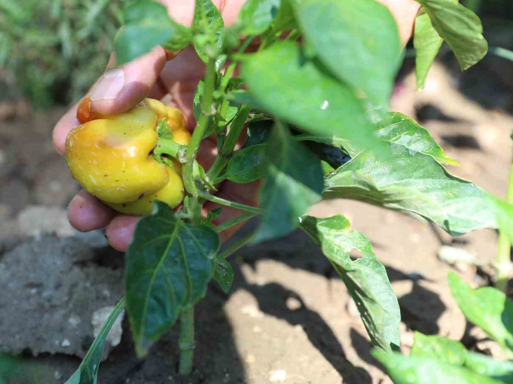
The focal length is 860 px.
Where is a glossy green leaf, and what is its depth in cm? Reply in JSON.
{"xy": [413, 188], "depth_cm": 41.8}
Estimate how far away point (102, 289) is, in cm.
54.8
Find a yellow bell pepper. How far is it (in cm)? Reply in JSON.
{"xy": [126, 156], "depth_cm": 45.3}
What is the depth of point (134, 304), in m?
0.378
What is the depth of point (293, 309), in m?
0.565
